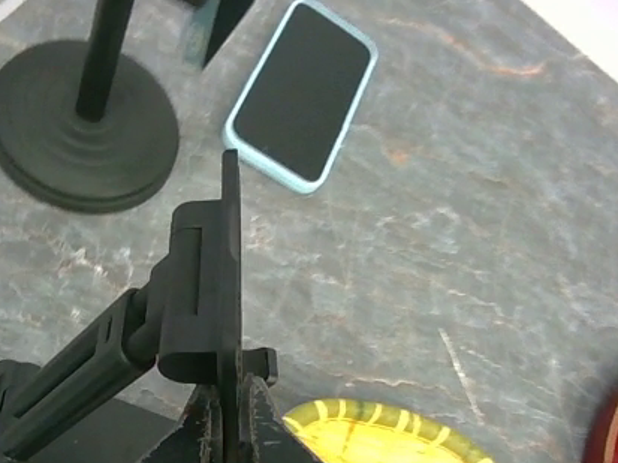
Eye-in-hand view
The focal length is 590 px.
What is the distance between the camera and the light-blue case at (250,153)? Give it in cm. 38.0 centimeters
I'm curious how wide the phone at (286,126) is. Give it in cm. 7.6 centimeters
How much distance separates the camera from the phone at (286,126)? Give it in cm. 39.5 centimeters
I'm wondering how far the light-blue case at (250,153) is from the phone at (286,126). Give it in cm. 3.6 centimeters
